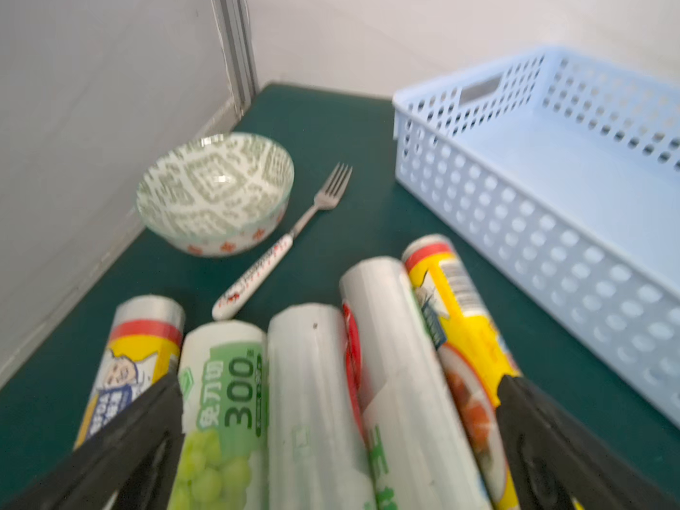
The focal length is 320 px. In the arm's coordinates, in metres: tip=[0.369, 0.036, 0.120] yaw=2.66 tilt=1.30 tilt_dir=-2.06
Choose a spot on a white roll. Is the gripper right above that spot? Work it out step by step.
White roll: at (421, 460)
Going straight down, the gripper lands at: (344, 460)
Error right in the picture: about 0.034 m
Error up in the picture: about 0.000 m
Picture right, in the arm's axes = (cos(yaw), sin(yaw)) = (cos(2.66), sin(2.66)) = (-0.886, 0.463)
Picture up, in the arm's axes = (-sin(yaw), cos(yaw)) = (-0.463, -0.886)
Move = error right * picture right + error up * picture up = 0.034 * (-0.886, 0.463) + 0.000 * (-0.463, -0.886) = (-0.030, 0.016) m
New position = tip + move = (0.369, 0.036) + (-0.030, 0.016) = (0.339, 0.052) m
Distance to move = sqrt((-0.030)^2 + 0.016^2) = 0.034 m
Lined up (within 0.02 m)? 0.034 >= 0.02, so no
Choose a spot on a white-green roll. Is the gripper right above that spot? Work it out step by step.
White-green roll: at (222, 362)
Going straight down, the gripper lands at: (344, 460)
Error right in the picture: about -0.061 m
Error up in the picture: about 0.037 m
Picture right, in the arm's axes = (cos(yaw), sin(yaw)) = (cos(2.66), sin(2.66)) = (-0.886, 0.463)
Picture up, in the arm's axes = (-sin(yaw), cos(yaw)) = (-0.463, -0.886)
Move = error right * picture right + error up * picture up = -0.061 * (-0.886, 0.463) + 0.037 * (-0.463, -0.886) = (0.037, -0.061) m
New position = tip + move = (0.369, 0.036) + (0.037, -0.061) = (0.406, -0.025) m
Distance to move = sqrt(0.037^2 + (-0.061)^2) = 0.071 m
Lined up (within 0.02 m)? 0.071 >= 0.02, so no
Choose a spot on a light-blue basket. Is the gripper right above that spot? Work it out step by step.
Light-blue basket: at (630, 193)
Going straight down, the gripper lands at: (344, 460)
Error right in the picture: about 0.286 m
Error up in the picture: about 0.215 m
Picture right, in the arm's axes = (cos(yaw), sin(yaw)) = (cos(2.66), sin(2.66)) = (-0.886, 0.463)
Picture up, in the arm's axes = (-sin(yaw), cos(yaw)) = (-0.463, -0.886)
Move = error right * picture right + error up * picture up = 0.286 * (-0.886, 0.463) + 0.215 * (-0.463, -0.886) = (-0.353, -0.058) m
New position = tip + move = (0.369, 0.036) + (-0.353, -0.058) = (0.016, -0.022) m
Distance to move = sqrt((-0.353)^2 + (-0.058)^2) = 0.358 m
Lined up (within 0.02 m)? 0.358 >= 0.02, so no
